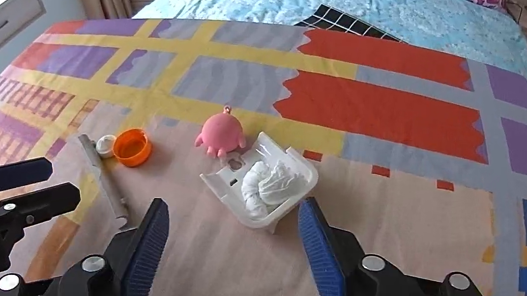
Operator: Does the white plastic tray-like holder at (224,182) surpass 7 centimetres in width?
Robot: No.
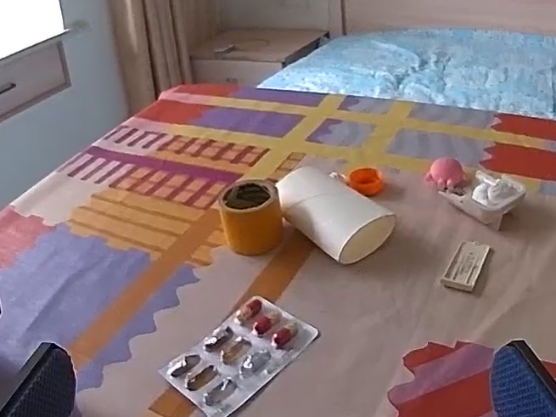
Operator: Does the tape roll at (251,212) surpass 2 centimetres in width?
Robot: Yes.
